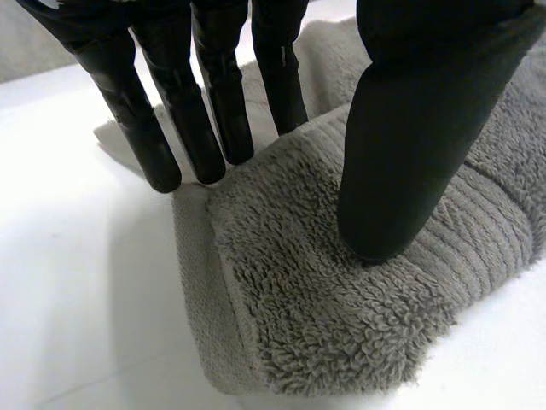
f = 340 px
Need depth of the spot at 72,243 from the camera. Give it in centimetres.
Answer: 17.9 centimeters
Does the spot at 93,198 lie beyond 9 centimeters of the camera? Yes or no?
Answer: yes
please estimate depth for the spot at 31,107
Give it in centimetres.
Answer: 37.5 centimeters
Is the spot at 128,265 less than 6.7 centimeters away from where the picture was taken? Yes or no?
Answer: no
